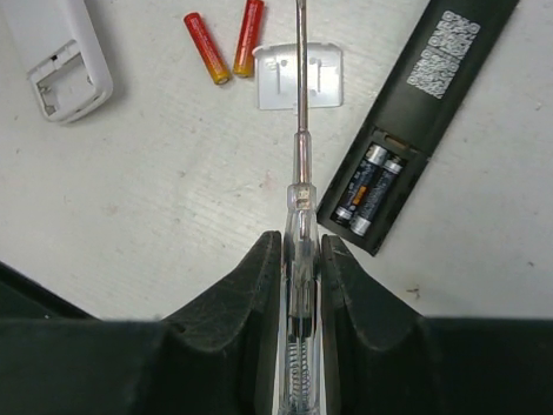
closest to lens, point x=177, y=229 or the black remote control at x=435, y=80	the black remote control at x=435, y=80
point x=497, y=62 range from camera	22.7 cm
